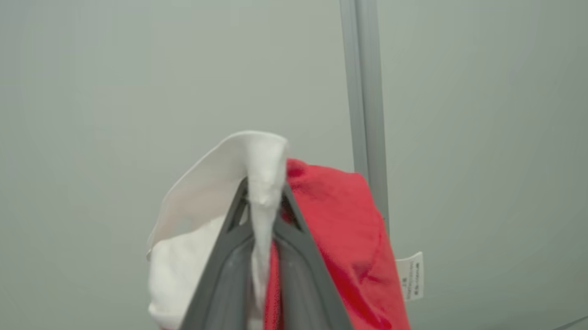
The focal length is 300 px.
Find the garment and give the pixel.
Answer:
(351,237)

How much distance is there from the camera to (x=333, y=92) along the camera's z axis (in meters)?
0.526

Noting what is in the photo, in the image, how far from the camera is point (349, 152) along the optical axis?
0.556 meters

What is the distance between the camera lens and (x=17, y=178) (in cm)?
39.5

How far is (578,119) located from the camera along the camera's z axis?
0.719 m

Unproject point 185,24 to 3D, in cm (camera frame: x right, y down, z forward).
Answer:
(-15.9, -20.7, 42.7)

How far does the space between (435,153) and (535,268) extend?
16.65 inches

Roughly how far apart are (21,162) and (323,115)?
459 millimetres

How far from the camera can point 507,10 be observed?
1.960ft

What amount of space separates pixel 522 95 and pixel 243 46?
588 millimetres

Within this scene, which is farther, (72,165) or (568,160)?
(568,160)

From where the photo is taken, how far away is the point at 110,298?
470mm

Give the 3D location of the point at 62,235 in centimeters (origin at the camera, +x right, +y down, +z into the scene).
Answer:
(-34.1, 10.6, 43.0)

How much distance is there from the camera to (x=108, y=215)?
0.446m

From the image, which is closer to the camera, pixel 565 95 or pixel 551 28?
pixel 551 28

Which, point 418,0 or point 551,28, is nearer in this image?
point 418,0

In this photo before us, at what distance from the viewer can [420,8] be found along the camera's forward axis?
0.540m

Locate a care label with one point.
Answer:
(410, 276)

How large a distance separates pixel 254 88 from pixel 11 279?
461mm
